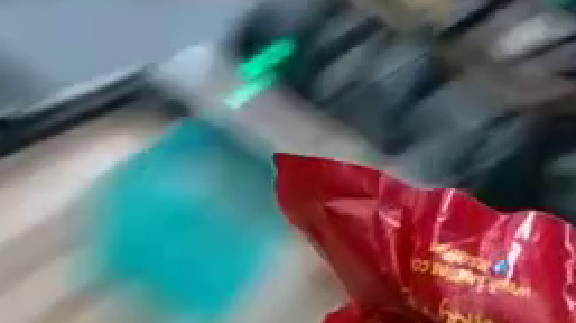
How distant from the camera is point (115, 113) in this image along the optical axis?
73.5cm

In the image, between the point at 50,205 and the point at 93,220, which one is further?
the point at 50,205

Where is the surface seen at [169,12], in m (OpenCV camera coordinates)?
(-0.499, -0.643, 3.411)

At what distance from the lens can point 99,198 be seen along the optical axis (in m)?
0.52

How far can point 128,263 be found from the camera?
1.747 ft

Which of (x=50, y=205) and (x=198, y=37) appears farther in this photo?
(x=198, y=37)

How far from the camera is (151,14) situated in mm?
3299

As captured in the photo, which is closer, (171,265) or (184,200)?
(171,265)

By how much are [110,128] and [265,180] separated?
0.15 meters

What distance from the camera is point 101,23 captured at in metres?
3.03

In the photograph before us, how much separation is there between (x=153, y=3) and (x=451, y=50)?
2.00 metres

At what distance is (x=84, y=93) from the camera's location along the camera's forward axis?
711mm

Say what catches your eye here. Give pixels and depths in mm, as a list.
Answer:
- red candy [471,288]: 92 mm

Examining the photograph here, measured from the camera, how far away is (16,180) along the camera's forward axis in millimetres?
594

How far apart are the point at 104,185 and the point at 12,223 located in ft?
0.27

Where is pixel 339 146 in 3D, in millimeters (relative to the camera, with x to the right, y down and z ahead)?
(64, -17, 878)

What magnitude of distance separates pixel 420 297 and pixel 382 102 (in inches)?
110.27

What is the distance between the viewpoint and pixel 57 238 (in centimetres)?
55.9
